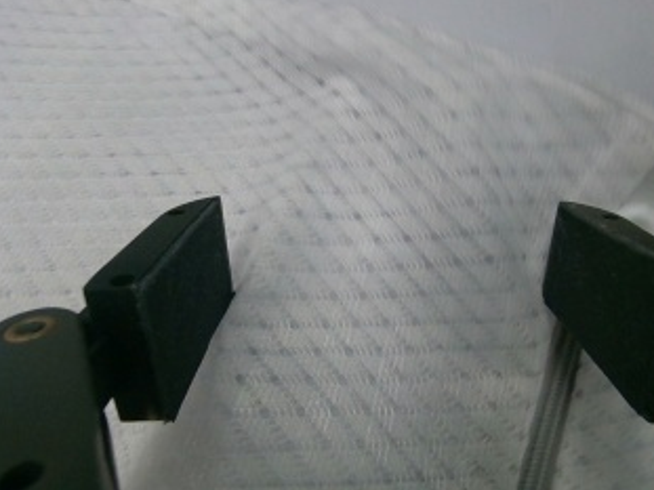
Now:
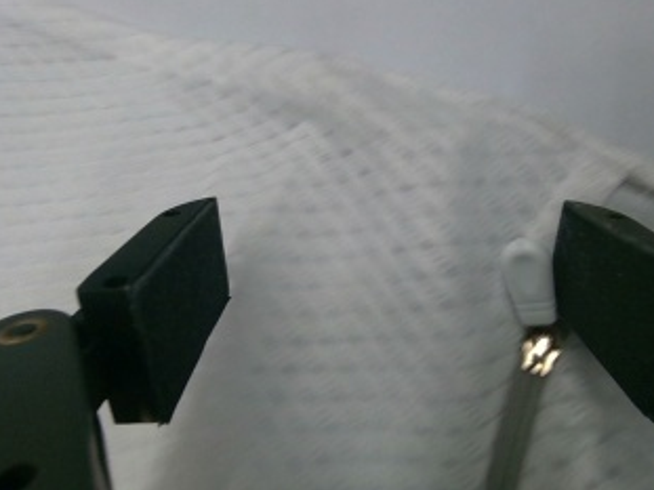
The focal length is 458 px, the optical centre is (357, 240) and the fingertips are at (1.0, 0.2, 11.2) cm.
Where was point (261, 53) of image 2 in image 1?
[295, 8]
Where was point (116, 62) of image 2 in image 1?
[132, 3]
